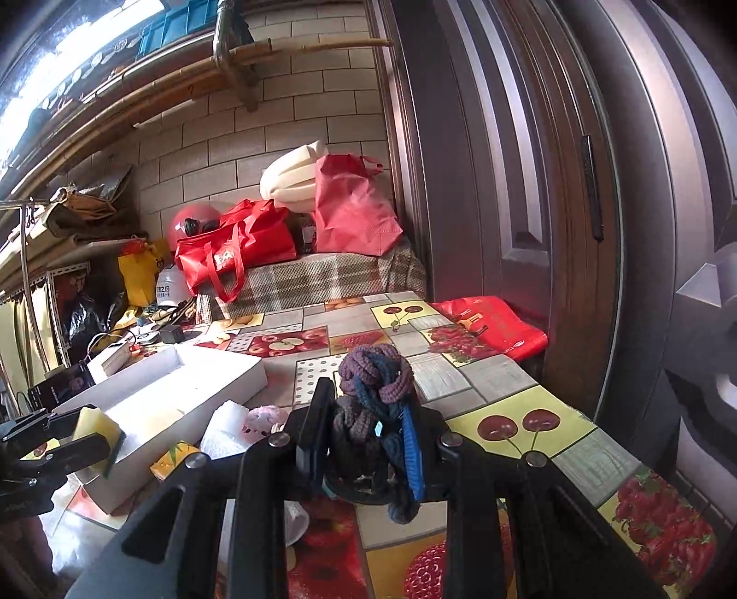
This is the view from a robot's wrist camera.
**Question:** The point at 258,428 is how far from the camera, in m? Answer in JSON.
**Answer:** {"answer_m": 0.224}

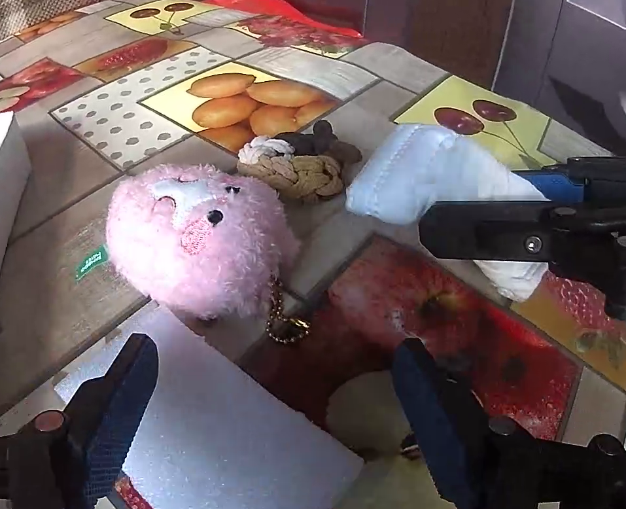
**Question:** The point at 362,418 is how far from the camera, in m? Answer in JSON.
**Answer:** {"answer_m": 0.132}

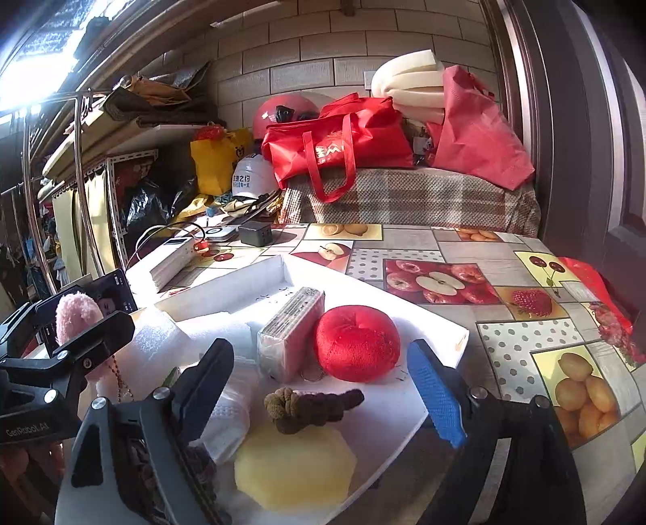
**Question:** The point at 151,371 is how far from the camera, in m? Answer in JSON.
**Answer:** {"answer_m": 0.124}

